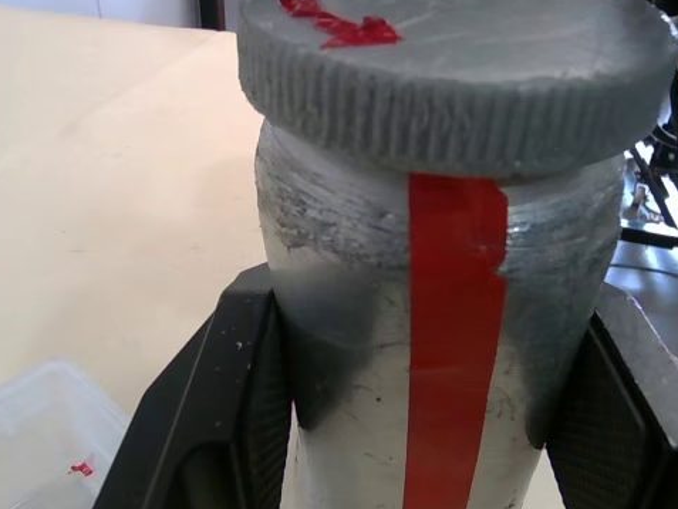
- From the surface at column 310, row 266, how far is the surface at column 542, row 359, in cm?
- about 2.9 cm
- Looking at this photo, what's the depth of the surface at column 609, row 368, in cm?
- about 6.4 cm
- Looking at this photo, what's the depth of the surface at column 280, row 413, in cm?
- about 7.8 cm
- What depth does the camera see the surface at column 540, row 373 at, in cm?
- about 6.6 cm
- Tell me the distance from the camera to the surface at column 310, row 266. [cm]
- about 6.3 cm
